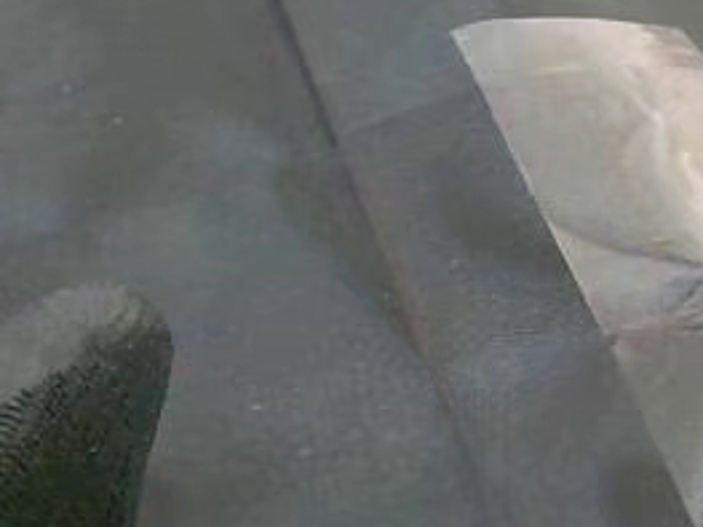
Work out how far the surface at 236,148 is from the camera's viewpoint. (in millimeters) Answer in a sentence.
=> From the viewpoint of this photo, the surface at 236,148 is 230 mm away.
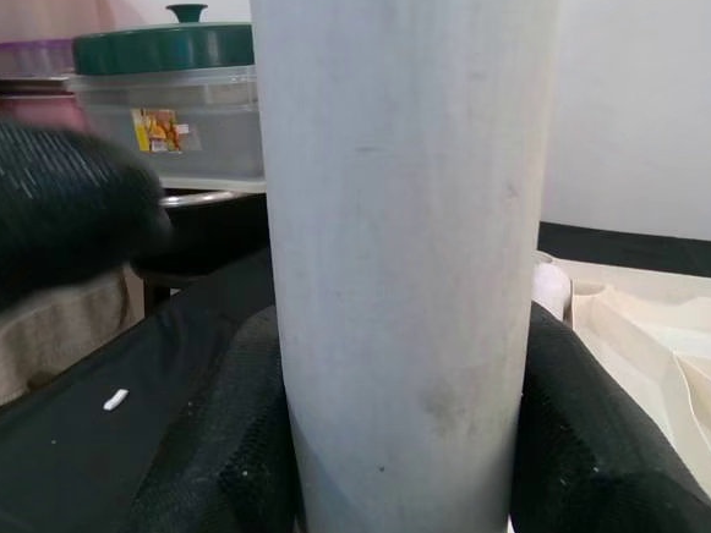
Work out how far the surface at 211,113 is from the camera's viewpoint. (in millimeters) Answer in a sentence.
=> From the viewpoint of this photo, the surface at 211,113 is 562 mm away.
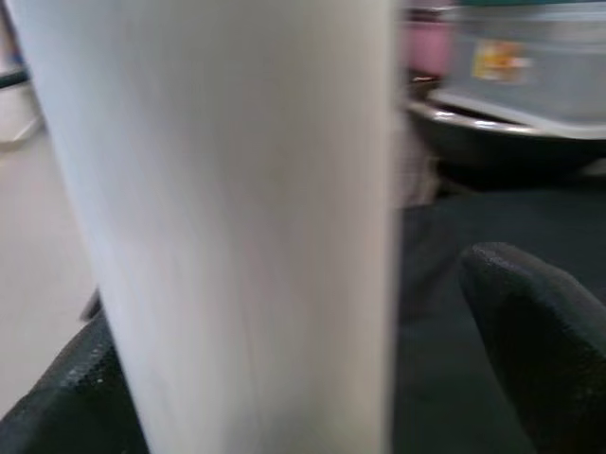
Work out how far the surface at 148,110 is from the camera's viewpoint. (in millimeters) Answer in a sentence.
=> From the viewpoint of this photo, the surface at 148,110 is 46 mm away.
